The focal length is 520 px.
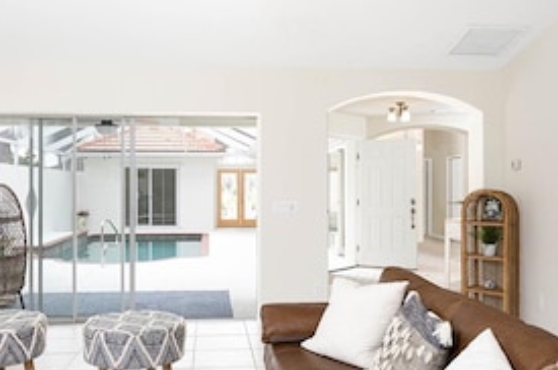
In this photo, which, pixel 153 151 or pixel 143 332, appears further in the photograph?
pixel 153 151

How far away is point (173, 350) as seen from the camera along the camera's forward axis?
10.0 ft

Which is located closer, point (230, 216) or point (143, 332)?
point (143, 332)

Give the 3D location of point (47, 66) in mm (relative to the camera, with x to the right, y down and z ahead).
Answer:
(-2068, -1053, 4509)

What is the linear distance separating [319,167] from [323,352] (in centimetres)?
246

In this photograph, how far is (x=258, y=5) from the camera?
3855 millimetres

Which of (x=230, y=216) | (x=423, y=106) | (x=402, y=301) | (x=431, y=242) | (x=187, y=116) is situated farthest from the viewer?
(x=230, y=216)

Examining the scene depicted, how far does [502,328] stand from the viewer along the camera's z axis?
188 cm

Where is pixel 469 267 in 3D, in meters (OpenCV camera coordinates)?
(1.77, 0.77, 5.01)

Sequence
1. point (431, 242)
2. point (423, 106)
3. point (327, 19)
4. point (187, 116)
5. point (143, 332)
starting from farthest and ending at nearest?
point (431, 242) → point (423, 106) → point (187, 116) → point (327, 19) → point (143, 332)

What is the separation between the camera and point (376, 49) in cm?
458

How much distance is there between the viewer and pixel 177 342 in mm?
3085

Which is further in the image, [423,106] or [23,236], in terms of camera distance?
[423,106]

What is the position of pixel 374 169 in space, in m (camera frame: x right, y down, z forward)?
(1.42, -0.23, 8.01)

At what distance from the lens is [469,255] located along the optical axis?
4.96 metres

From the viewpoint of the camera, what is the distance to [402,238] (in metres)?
8.03

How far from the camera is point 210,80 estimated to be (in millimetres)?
4709

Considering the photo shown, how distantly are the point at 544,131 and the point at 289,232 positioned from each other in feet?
7.58

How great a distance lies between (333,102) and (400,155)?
347 centimetres

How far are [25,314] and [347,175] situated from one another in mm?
5872

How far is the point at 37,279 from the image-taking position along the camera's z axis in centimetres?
479

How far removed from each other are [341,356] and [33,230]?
3.44 m

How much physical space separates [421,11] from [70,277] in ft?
12.9
